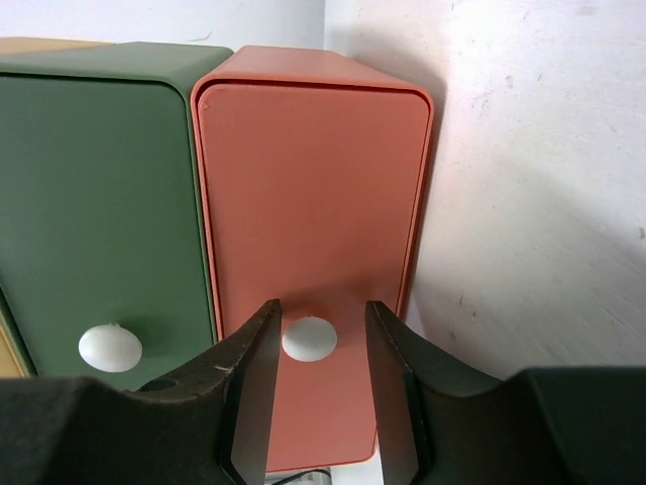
Query: Checking: how far is pixel (x=503, y=137) from my camera right now? Answer in a sentence.
Result: The camera is separated from pixel (x=503, y=137) by 9.1 centimetres.
Query: Based on this photo, what's the distance between pixel (x=574, y=52) and pixel (x=77, y=109)? Tell me briefly.
Result: Straight-line distance, pixel (x=574, y=52) to pixel (x=77, y=109): 11.6 centimetres.
Query: How far away does pixel (x=618, y=51) sit from the point where this was shot? Answer in a sentence.
Result: From the look of it, pixel (x=618, y=51) is 6.1 centimetres from the camera.
